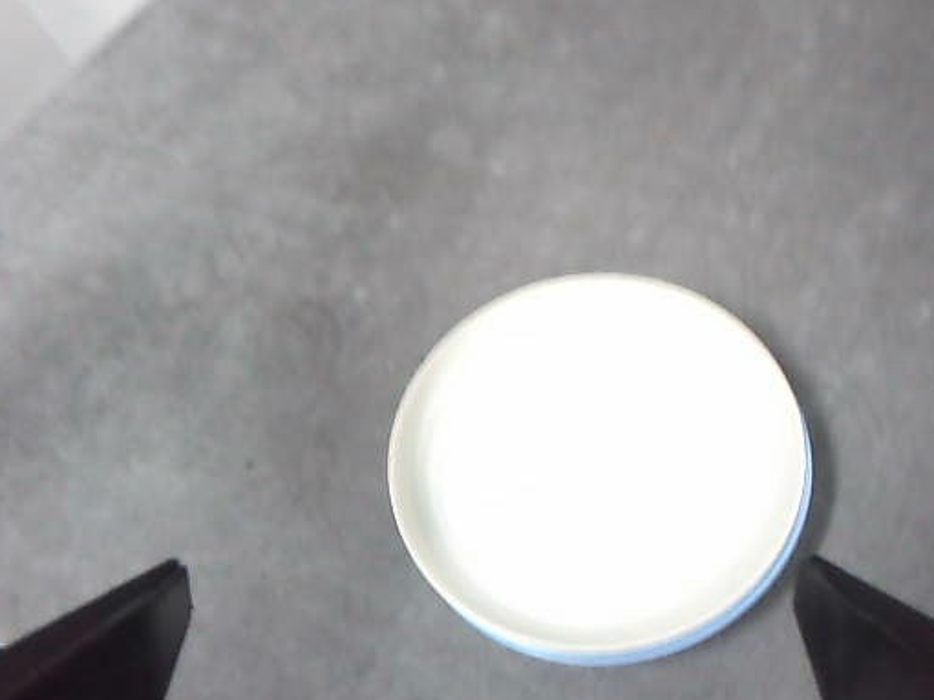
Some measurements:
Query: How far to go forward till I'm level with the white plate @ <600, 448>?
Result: 286 mm more.
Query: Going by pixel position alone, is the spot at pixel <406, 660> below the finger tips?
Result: Yes.
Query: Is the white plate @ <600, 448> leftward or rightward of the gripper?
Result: From what I can see, right.
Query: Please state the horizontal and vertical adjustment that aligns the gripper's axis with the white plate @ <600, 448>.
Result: Move 57 mm to the right and 115 mm down.
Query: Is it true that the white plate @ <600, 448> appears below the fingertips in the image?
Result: No.
